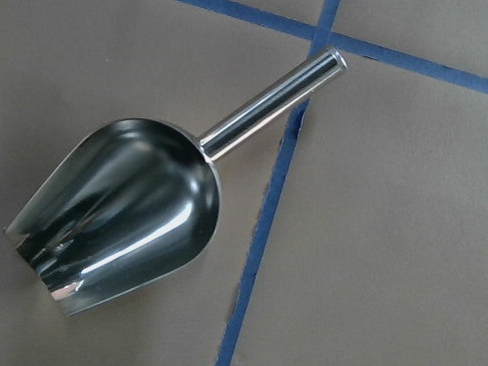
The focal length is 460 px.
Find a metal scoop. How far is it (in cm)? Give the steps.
Pixel: (125, 212)
Endpoints: (39, 274), (335, 49)
Size in the image = √((335 - 39)² + (274 - 49)²) = 372 px
Actual size ≈ 23.3 cm
Distance = focal length · actual size / size in the image = 460 · 23.3 / 372 = 28.8 cm
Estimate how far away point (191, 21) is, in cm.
31.0
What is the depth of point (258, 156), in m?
0.315
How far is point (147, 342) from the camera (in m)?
0.318
